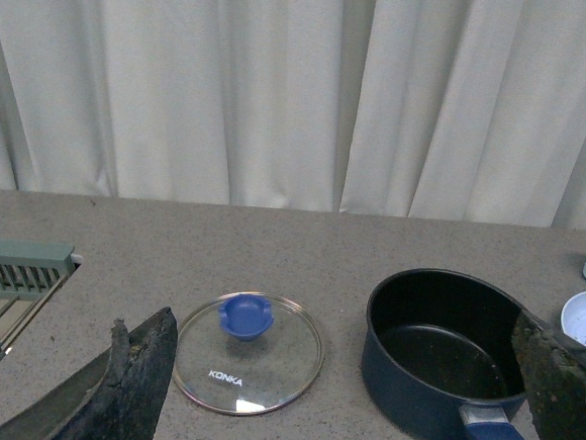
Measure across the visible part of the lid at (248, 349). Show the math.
Real size ≈ 12.3 cm
Edges: (248, 292), (248, 414)
Size in pixels = 414 − 292 = 122 px
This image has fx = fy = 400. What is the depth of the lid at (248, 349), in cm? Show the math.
Distance from the camera = focal length × real size ÷ size in pixels = 400 × 12.3 ÷ 122 = 40.3 cm
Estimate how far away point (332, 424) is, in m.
0.378
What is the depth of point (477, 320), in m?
0.446
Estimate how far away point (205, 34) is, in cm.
56.9
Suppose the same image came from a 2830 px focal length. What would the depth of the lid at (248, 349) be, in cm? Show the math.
Distance from the camera = focal length × real size ÷ size in pixels = 2830 × 12.3 ÷ 122 = 285.3 cm
